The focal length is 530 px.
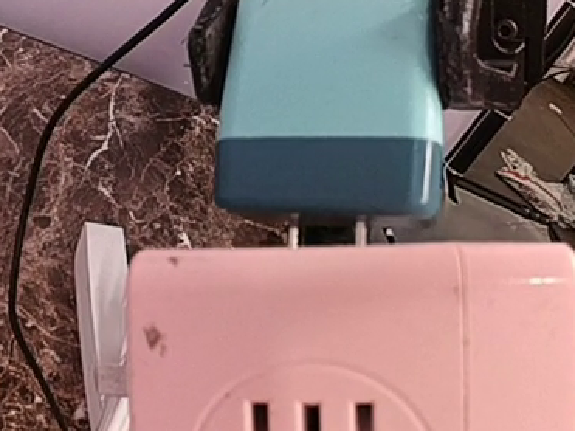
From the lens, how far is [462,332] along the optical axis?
0.200 feet

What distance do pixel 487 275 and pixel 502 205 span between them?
2.981 ft

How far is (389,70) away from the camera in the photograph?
86 millimetres

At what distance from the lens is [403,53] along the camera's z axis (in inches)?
3.40

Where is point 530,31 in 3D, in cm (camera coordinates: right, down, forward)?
(7.1, -5.5, 13.9)

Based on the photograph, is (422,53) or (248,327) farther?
(422,53)

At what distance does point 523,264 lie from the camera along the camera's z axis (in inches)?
2.45

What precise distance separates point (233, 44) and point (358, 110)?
29mm

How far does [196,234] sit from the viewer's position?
0.510 metres

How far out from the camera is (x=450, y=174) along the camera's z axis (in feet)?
2.777

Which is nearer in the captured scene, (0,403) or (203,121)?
(0,403)

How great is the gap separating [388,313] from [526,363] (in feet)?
0.060

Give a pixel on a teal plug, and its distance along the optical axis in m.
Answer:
(329, 101), 0.088 m

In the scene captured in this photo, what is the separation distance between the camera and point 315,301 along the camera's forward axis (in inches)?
2.54

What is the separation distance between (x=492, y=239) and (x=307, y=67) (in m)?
0.761

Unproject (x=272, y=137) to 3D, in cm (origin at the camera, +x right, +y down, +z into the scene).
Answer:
(-0.3, -1.3, 8.9)

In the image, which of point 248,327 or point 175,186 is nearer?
point 248,327

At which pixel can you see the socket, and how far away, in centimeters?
(349,410), 6.1 centimeters

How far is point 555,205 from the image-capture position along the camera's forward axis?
296.6 cm
